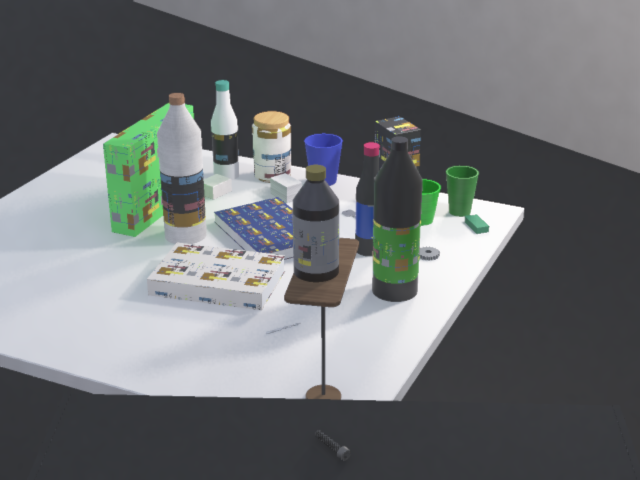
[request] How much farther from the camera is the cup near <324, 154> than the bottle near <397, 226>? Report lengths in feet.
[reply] 1.6 ft
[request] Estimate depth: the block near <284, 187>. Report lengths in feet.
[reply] 8.0 ft
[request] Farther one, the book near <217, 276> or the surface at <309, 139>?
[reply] The surface at <309, 139>
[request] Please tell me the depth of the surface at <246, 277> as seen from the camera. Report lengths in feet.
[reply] 6.8 ft
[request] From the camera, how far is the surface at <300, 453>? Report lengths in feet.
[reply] 3.5 ft
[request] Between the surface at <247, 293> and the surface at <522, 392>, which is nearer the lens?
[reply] The surface at <247, 293>
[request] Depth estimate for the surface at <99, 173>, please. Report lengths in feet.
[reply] 8.5 ft
